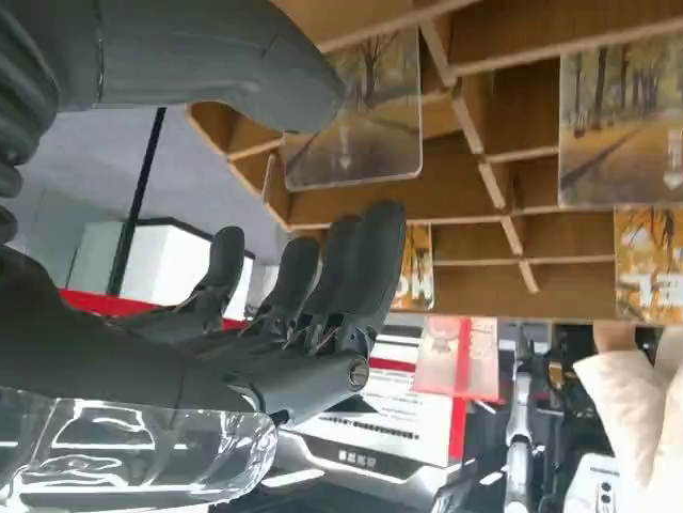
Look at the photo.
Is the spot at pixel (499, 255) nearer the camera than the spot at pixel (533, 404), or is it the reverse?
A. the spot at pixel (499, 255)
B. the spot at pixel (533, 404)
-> A.
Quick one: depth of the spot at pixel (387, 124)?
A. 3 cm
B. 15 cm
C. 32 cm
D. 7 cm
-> B.
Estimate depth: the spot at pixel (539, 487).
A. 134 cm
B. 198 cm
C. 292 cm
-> B.
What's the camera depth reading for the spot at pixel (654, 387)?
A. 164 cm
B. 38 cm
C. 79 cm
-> C.
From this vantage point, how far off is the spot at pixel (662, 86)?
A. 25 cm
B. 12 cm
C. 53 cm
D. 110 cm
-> B.
